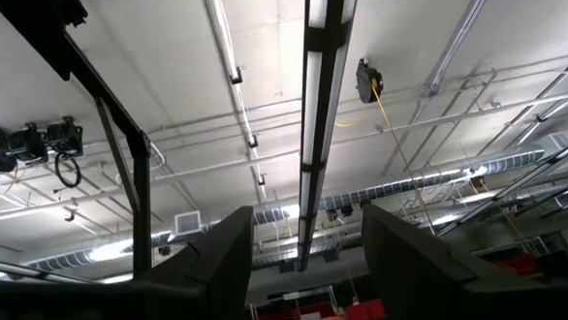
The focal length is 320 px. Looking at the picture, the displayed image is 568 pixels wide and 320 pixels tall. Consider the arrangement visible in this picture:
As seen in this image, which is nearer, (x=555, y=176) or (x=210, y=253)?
(x=210, y=253)

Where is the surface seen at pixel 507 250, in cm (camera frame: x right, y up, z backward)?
(347.8, -141.2, -489.8)

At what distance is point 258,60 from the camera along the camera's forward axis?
2430mm

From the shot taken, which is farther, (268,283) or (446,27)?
(268,283)

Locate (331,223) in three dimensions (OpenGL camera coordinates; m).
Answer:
(0.807, -1.073, -5.299)

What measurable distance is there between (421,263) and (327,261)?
5.787 m

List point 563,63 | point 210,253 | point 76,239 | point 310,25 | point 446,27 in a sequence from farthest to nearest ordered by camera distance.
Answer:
point 76,239
point 563,63
point 446,27
point 310,25
point 210,253

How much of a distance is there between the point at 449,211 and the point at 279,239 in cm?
292.0

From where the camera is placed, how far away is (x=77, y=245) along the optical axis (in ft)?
13.436

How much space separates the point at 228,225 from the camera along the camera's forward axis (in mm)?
86

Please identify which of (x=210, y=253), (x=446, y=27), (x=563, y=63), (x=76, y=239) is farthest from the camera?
(x=76, y=239)

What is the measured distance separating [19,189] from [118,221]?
1.187 meters

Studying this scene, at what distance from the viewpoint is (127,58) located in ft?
7.103

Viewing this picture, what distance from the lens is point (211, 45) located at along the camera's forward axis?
87.44 inches

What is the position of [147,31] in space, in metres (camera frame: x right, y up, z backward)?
(-0.888, 0.836, -2.026)

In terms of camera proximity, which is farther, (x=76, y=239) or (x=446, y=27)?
(x=76, y=239)

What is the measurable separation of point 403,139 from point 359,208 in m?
1.767

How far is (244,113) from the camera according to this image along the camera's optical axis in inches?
113.33

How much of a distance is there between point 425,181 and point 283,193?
2.078 metres

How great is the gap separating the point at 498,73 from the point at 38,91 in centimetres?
406.9

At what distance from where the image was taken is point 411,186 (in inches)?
183.77

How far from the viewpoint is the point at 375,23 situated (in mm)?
2382

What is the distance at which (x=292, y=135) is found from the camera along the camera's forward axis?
3346 mm
